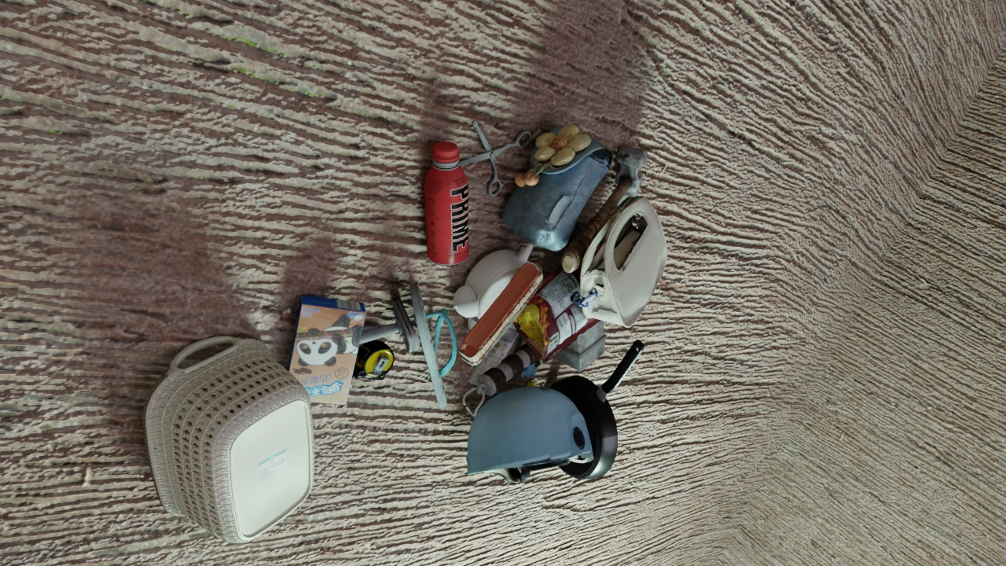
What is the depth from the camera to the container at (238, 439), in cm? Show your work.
Edge pixels: (228, 336), (228, 542)
True size across the view ~ 26.1 cm
Apparent size = 542 - 336 = 206 px
Focal length ~ 720 px
Depth = focal length * true size / apparent size = 720 * 26.1 / 206 = 91.2 cm
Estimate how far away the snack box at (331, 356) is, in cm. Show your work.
Edge pixels: (334, 298), (315, 402)
True size across the view ~ 14.6 cm
Apparent size = sqrt((334 - 315)**2 + (402 - 298)**2) = 106 px
Depth = focal length * true size / apparent size = 720 * 14.6 / 106 = 99.2 cm
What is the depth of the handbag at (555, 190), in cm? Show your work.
Edge pixels: (595, 139), (535, 245)
True size across the view ~ 19.0 cm
Apparent size = sqrt((595 - 535)**2 + (245 - 139)**2) = 122 px
Depth = focal length * true size / apparent size = 720 * 19.0 / 122 = 112.1 cm
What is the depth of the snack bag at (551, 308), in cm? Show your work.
Edge pixels: (516, 328), (578, 280)
True size across the view ~ 13.1 cm
Apparent size = sqrt((578 - 516)**2 + (328 - 280)**2) = 78 px
Depth = focal length * true size / apparent size = 720 * 13.1 / 78 = 120.9 cm
